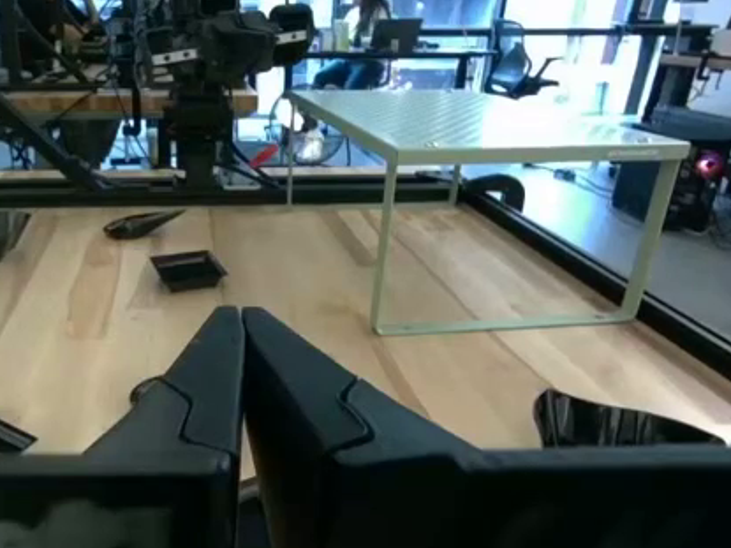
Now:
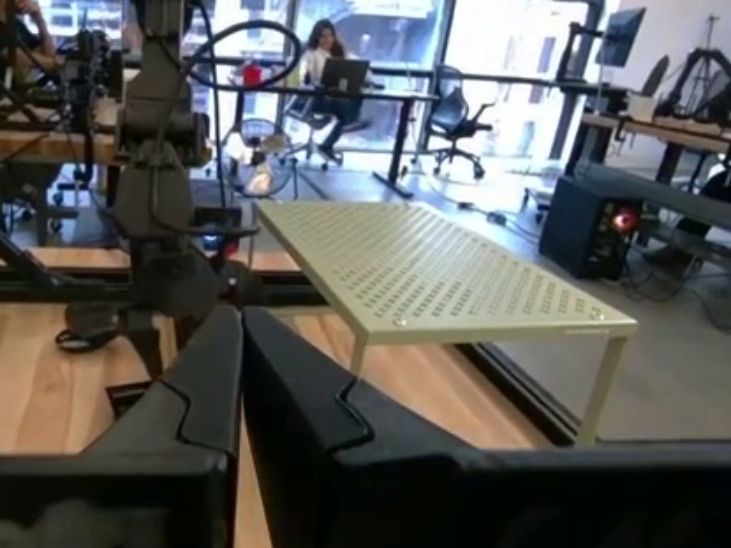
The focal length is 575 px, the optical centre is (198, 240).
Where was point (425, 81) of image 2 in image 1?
[483, 39]
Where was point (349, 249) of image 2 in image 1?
[386, 111]
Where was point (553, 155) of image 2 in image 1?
[629, 110]
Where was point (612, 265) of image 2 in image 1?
[695, 213]
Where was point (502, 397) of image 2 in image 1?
[555, 265]
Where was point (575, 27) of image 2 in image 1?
out of view
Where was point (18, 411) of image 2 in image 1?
[69, 278]
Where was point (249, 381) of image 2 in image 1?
on the gripper
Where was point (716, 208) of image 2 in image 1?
out of view
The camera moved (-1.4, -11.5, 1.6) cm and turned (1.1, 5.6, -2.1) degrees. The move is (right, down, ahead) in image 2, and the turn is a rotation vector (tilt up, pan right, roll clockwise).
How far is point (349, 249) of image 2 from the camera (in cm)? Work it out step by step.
In image 1: (386, 111)
Lens distortion: small
Without the rotation = (386, 111) rotated by (-1.1, -5.6, 2.1) degrees = (329, 132)
Shift in y = 132 − 249 = -117 px
Pixels from centre = 132 − 240 = -108 px
Depth = (focal length × move down − pixels from centre × move ahead) ÷ shift = (575 × (-11.5) − (-108) × 1.6) ÷ (-117) = (-6612.5 − (-172.8)) ÷ (-117) = -6439.7 ÷ (-117) = 55.0 cm
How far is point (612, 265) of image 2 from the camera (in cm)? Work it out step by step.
In image 1: (695, 213)
Lens distortion: too large to triangulate
Depth by eye ≈ 327.2 cm
